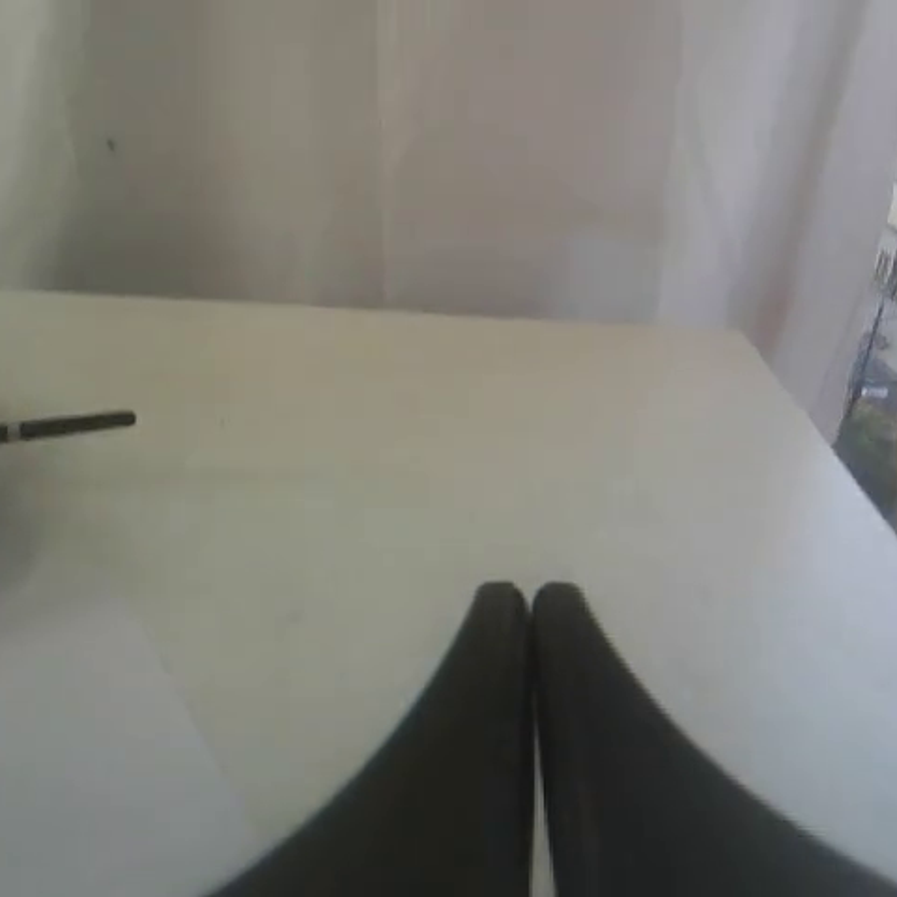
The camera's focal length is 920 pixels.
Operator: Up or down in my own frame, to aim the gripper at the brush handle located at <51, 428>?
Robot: down
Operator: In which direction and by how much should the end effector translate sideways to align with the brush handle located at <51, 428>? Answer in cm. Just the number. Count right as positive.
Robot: -23.2
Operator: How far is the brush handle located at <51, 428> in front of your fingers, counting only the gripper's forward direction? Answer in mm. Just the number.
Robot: 342
